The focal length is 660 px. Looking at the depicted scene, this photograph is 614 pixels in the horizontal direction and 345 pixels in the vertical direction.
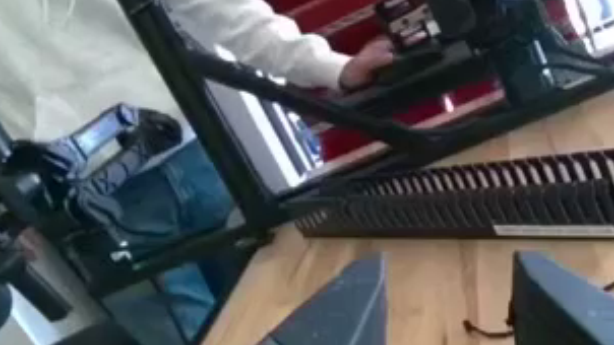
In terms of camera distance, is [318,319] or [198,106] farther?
[198,106]

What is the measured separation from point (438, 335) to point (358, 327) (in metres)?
0.38

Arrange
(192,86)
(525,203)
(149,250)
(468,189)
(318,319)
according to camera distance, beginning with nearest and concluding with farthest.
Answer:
(318,319) → (525,203) → (468,189) → (192,86) → (149,250)

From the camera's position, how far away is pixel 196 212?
94.1 cm

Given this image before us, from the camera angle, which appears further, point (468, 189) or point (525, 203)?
point (468, 189)

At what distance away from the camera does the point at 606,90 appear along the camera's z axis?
27.12 inches

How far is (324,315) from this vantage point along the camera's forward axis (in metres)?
0.08

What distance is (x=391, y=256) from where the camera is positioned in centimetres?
58.7

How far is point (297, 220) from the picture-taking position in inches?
31.71

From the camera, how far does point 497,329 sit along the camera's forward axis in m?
0.41

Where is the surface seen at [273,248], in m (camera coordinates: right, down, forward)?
(-0.036, 0.088, 0.775)

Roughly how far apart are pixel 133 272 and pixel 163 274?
0.132 feet

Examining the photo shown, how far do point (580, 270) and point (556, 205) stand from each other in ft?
0.19

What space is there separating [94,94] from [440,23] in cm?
48.6

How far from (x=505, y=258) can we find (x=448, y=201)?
8.2cm

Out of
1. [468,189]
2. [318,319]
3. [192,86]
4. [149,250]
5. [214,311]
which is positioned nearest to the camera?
[318,319]

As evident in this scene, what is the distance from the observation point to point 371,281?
91mm

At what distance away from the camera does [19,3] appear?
2.716 feet

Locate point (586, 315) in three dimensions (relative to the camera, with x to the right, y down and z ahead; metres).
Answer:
(0.034, 0.017, 0.076)

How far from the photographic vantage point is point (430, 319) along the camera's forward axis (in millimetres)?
460

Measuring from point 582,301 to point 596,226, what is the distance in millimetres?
394

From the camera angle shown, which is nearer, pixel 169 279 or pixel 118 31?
pixel 118 31

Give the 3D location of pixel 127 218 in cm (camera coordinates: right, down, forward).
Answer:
(-23.6, 6.2, 92.6)
